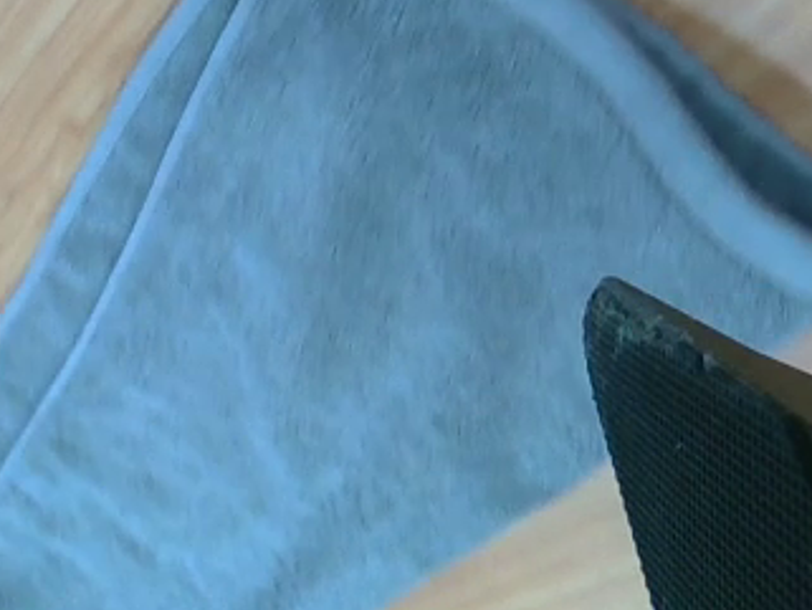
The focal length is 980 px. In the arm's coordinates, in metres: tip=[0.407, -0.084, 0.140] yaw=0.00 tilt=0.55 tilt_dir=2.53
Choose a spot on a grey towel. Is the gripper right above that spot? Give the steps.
Grey towel: at (289, 355)
Going straight down, the gripper lands at: (513, 19)
Gap right in the picture ≈ -0.064 m
Gap up in the picture ≈ -0.138 m
Picture right, in the arm's axes = (cos(yaw), sin(yaw)) = (cos(0.00), sin(0.00)) = (1.000, 0.000)
Picture up, in the arm's axes = (-sin(yaw), cos(yaw)) = (0.000, 1.000)
Move = gap right × picture right + gap up × picture up = -0.064 × (1.000, 0.000) + (-0.138) × (0.000, 1.000) = (-0.064, -0.138) m
Goal = tip + move = (0.407, -0.084) + (-0.064, -0.138) = (0.343, -0.222) m
Distance to move = √((-0.064)² + (-0.138)²) = 0.152 m
Lined up (within 0.02 m)? 0.152 ≥ 0.02, so no
